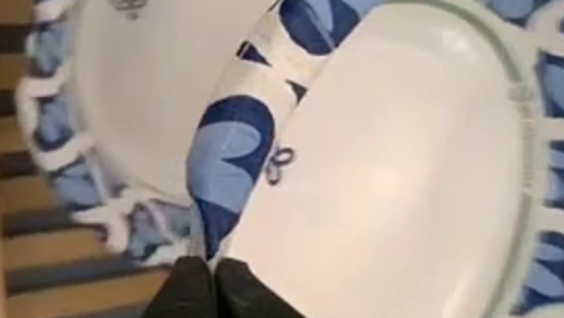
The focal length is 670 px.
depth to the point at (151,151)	28 centimeters
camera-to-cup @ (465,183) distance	not found
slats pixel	(65,250)
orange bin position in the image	not visible
